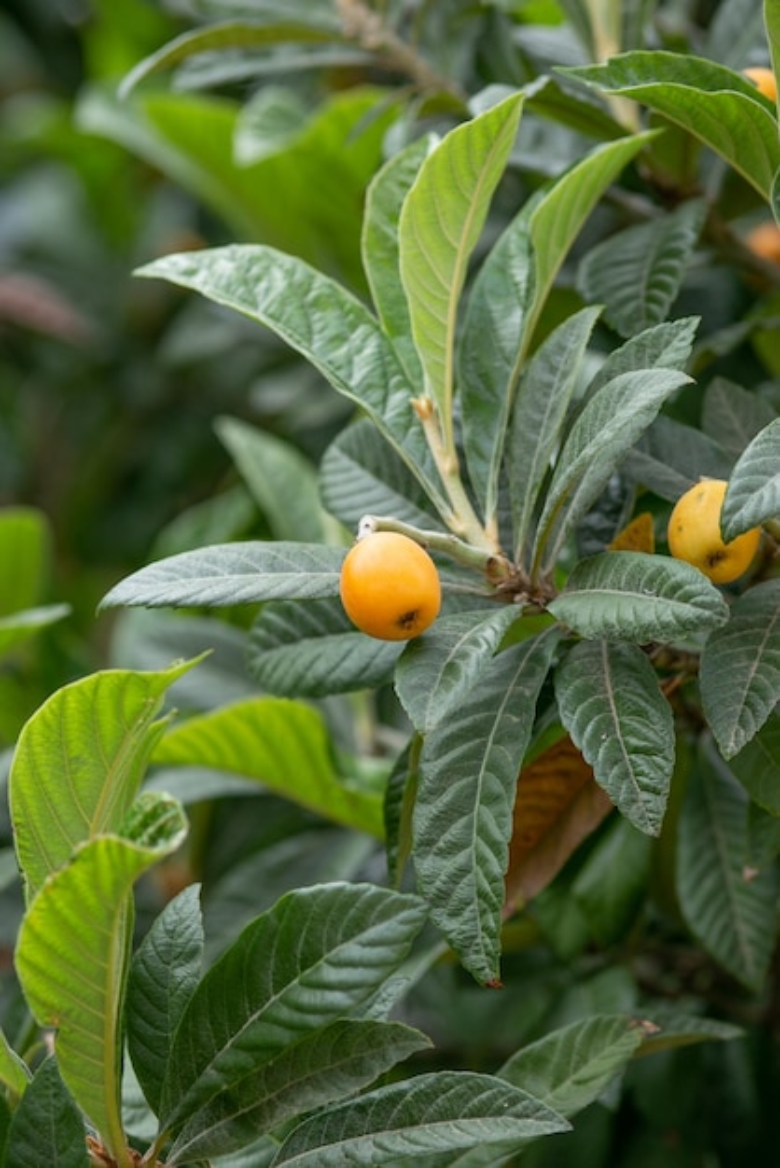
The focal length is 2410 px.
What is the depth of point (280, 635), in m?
0.997
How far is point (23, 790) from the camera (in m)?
0.876
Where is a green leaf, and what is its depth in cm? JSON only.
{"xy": [474, 805], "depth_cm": 88.1}
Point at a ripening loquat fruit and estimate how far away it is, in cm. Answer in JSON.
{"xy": [390, 586], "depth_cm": 85.5}
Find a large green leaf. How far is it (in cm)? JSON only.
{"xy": [450, 239], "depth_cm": 94.7}
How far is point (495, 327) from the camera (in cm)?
98.6
